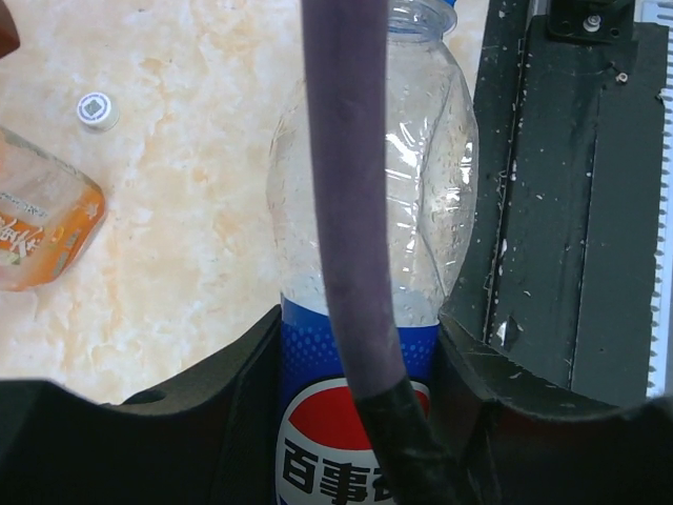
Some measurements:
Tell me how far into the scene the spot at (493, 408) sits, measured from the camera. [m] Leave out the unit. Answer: 0.069
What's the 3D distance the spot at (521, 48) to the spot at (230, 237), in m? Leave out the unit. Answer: 0.297
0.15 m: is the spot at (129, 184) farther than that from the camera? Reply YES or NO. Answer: YES.
